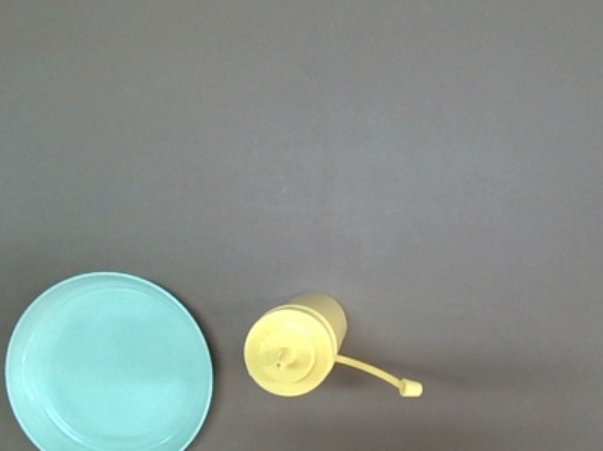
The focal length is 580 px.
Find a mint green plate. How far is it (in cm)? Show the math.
Location: (109, 378)
Endpoints: (35, 301), (183, 449)
Apparent size = √((183 - 35)² + (449 - 301)²) = 209 px
True size ≈ 19.8 cm
Distance = focal length × true size / apparent size = 580 × 19.8 / 209 = 54.9 cm
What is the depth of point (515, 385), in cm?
56.5
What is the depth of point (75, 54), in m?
0.551
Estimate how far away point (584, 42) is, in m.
0.543
